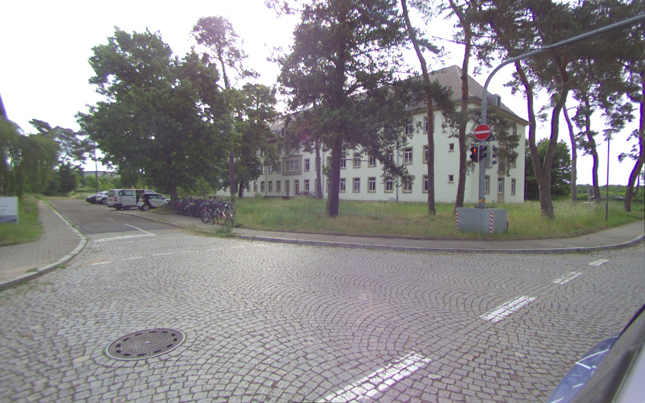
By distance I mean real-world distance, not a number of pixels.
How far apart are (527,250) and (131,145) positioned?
868 inches

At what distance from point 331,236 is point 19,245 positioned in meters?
9.22

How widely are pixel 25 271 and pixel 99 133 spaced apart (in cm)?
1789

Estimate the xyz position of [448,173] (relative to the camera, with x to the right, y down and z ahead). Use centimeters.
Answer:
(1501, -270, 3838)

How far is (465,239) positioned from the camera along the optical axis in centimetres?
1161

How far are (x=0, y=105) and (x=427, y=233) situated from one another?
55.3 meters

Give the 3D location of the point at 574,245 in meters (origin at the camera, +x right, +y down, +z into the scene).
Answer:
(8.18, 1.49, 10.65)

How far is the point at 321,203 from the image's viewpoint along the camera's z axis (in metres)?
24.7

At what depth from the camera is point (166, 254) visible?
8.23 meters

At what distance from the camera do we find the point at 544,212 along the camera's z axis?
16.8m

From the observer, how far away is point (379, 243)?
415 inches

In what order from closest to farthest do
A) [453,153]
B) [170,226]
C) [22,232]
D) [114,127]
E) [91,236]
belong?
[22,232] < [91,236] < [170,226] < [114,127] < [453,153]

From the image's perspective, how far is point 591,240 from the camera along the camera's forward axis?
1216 centimetres

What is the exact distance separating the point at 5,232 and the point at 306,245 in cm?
913

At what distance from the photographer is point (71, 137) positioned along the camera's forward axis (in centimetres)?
7739

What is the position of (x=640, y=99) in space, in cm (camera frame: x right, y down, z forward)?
(3107, -907, 3217)

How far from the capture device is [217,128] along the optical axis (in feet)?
82.2

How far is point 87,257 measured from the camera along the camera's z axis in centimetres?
830

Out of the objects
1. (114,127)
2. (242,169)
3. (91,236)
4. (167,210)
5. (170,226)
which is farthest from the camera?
(242,169)

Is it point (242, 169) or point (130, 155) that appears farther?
point (242, 169)

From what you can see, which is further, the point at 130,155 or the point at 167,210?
the point at 167,210

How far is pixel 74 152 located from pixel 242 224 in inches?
2983

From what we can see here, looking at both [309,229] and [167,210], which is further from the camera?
[167,210]
